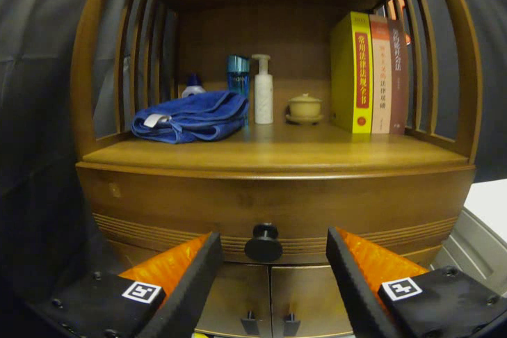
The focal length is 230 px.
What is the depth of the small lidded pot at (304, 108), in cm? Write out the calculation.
Actual size ≈ 8.7 cm
Edges: (286, 109), (321, 109)
Apparent size = 321 - 286 = 35 px
Distance from the camera = focal length · actual size / apparent size = 230 · 8.7 / 35 = 57.2 cm
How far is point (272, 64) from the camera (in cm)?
58.3
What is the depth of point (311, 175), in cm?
24.0
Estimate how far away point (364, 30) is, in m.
0.387
